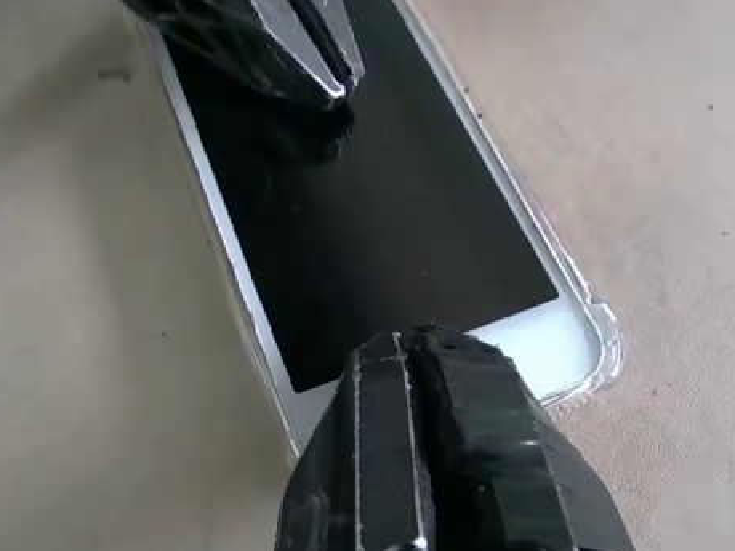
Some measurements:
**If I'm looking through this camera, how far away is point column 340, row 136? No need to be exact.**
Approximately 127 millimetres

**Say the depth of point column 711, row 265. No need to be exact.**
Approximately 128 millimetres

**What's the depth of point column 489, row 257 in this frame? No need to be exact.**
Approximately 117 millimetres

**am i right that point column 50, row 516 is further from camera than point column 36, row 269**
No

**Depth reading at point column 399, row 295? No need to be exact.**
Approximately 113 millimetres

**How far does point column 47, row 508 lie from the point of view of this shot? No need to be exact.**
Approximately 109 millimetres

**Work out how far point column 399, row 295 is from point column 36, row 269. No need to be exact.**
Approximately 78 millimetres

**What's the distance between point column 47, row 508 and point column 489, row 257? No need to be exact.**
Approximately 92 millimetres

